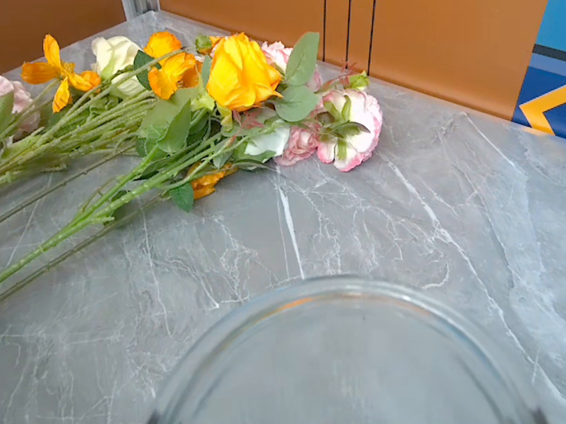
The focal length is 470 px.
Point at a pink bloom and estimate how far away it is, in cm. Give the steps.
Pixel: (367, 114)
Edges: (345, 170), (355, 90)
Apparent span = √((355 − 345)² + (170 − 90)²) = 81 px
Physical span ≈ 7.4 cm
Depth = focal length × physical span / apparent span = 470 × 7.4 / 81 = 42.9 cm
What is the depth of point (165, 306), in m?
0.341
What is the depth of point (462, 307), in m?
0.353
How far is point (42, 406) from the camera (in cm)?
28.4
